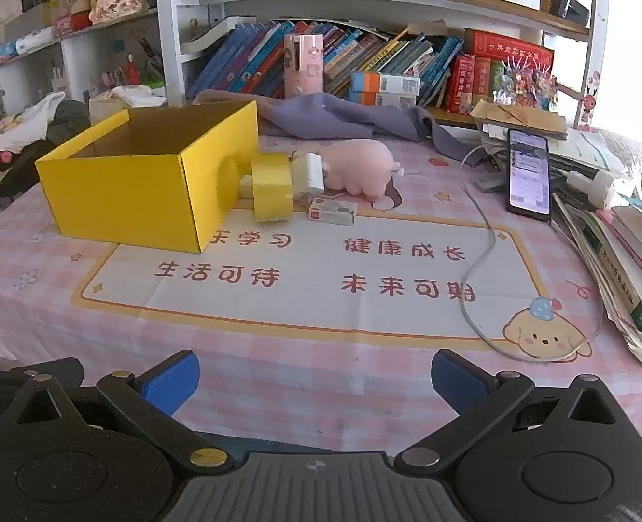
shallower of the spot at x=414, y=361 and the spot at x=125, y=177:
the spot at x=414, y=361
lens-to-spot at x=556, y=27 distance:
58 centimetres
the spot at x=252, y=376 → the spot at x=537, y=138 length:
56 centimetres
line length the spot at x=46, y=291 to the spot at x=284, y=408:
30 centimetres
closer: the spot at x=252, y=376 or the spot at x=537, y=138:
the spot at x=252, y=376
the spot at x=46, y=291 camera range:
33 centimetres
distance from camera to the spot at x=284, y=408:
30 centimetres
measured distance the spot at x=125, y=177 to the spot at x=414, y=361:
33 centimetres
